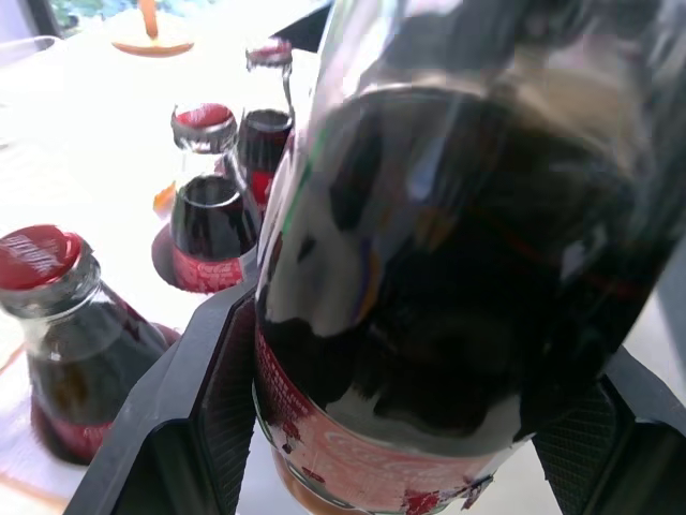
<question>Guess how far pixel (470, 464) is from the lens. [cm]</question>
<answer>6.5 cm</answer>
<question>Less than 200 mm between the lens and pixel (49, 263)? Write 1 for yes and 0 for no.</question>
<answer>1</answer>
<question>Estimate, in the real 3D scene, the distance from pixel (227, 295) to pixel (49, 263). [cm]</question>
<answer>8.9 cm</answer>
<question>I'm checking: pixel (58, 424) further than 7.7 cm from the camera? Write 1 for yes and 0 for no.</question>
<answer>1</answer>
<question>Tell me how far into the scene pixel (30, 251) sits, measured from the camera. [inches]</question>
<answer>5.1 in</answer>
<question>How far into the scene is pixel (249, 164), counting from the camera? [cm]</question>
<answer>28.1 cm</answer>
